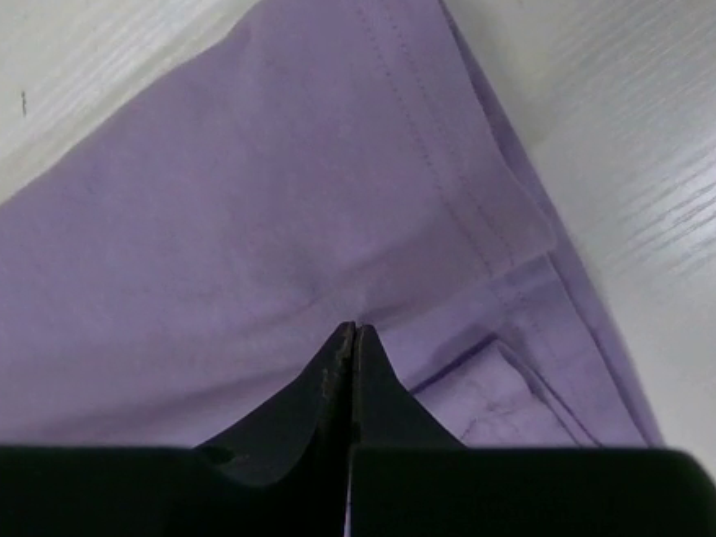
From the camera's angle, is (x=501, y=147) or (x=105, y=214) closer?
(x=501, y=147)

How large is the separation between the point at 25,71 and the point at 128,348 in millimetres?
93

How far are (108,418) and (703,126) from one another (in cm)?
21.9

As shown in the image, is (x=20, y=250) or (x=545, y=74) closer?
(x=545, y=74)

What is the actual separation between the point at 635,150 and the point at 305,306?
0.110 metres

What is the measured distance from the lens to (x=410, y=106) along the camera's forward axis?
180 millimetres

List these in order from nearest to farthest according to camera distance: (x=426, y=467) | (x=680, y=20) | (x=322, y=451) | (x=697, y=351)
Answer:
(x=426, y=467) < (x=322, y=451) < (x=680, y=20) < (x=697, y=351)

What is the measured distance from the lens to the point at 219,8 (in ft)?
0.593

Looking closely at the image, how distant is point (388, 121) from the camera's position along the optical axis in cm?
18.2

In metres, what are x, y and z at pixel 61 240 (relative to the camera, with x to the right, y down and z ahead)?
(-0.097, -0.009, 0.211)

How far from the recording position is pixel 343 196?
19.1cm

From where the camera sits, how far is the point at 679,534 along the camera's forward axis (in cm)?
3.1

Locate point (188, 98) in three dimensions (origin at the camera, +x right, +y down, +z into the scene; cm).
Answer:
(-5.0, -5.0, 18.9)

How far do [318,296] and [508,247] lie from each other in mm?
61

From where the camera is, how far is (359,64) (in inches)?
7.03

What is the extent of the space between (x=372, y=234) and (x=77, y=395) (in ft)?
0.410

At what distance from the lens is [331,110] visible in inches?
7.23

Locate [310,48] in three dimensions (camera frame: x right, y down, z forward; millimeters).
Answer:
(-13, -62, 178)

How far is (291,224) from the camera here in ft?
0.643

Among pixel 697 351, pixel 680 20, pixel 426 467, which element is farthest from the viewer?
pixel 697 351

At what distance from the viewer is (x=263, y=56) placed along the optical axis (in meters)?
0.181

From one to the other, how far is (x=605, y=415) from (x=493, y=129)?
0.337 ft

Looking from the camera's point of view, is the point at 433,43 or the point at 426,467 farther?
the point at 433,43
